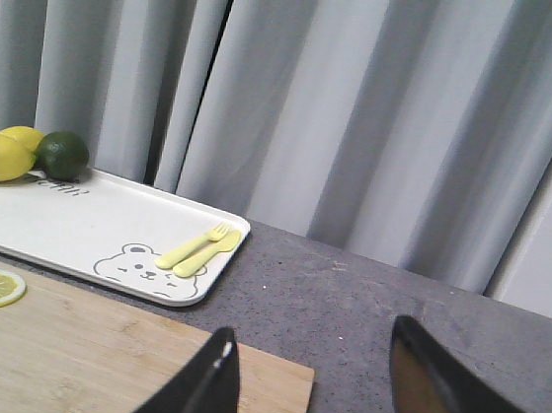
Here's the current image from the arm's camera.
Along the approach axis only, how far from the fingertips to the lemon near [10, 285]? Measure in meters. -> 0.291 m forward.
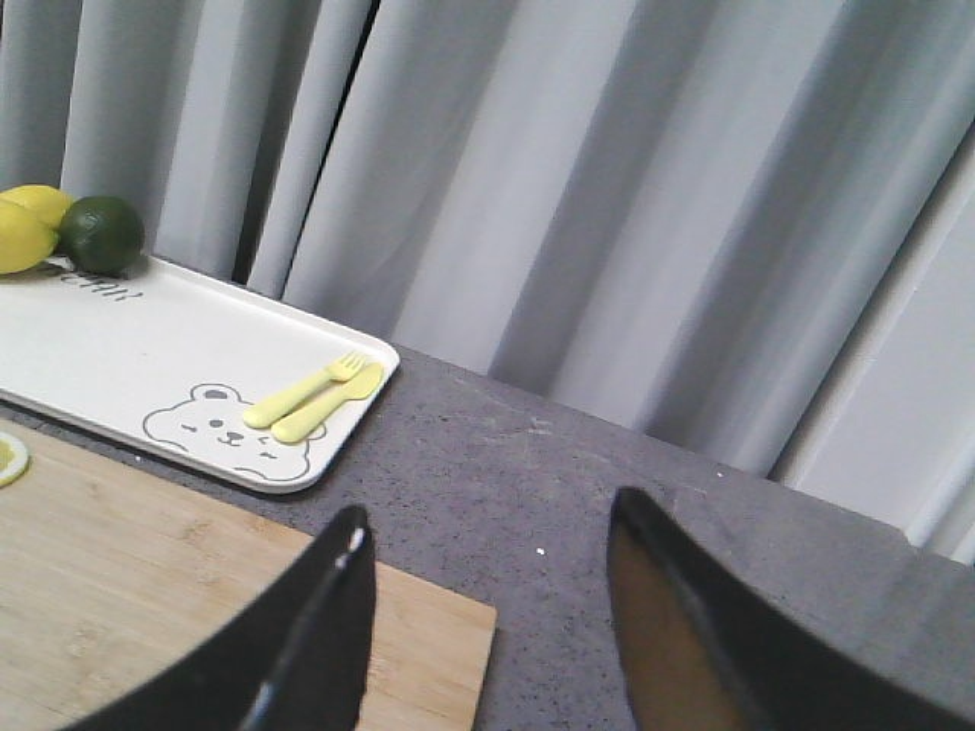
Along the approach axis only, how far from the fingertips to the wooden cutting board near [127, 567]? Measure in meters. -> 0.215 m forward.
